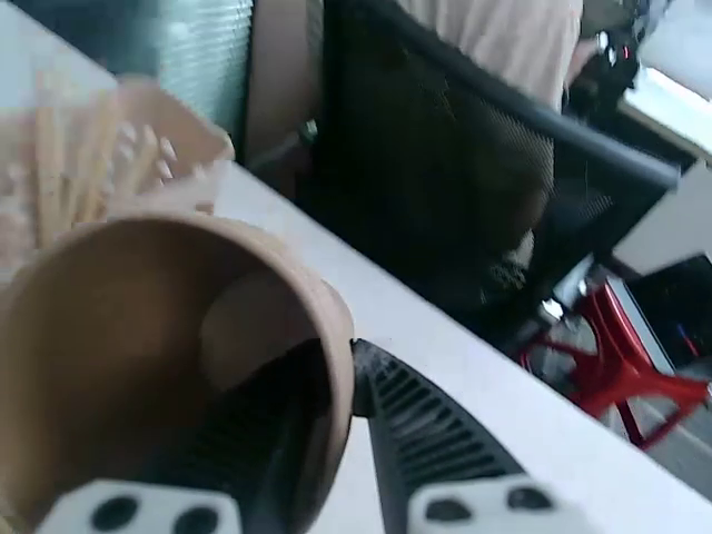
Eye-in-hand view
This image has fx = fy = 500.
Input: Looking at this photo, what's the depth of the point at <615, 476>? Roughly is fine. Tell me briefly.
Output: Roughly 0.43 m.
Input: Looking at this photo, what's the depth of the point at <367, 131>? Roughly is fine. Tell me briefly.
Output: Roughly 0.70 m.
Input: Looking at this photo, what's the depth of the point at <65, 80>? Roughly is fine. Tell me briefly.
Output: Roughly 0.48 m.
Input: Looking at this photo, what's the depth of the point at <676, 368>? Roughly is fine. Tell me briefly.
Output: Roughly 0.98 m.
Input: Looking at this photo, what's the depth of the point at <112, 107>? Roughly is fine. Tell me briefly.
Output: Roughly 0.28 m.
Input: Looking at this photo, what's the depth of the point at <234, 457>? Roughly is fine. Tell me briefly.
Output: Roughly 0.09 m.
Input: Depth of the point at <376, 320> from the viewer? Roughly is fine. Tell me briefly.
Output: It's roughly 0.44 m from the lens.
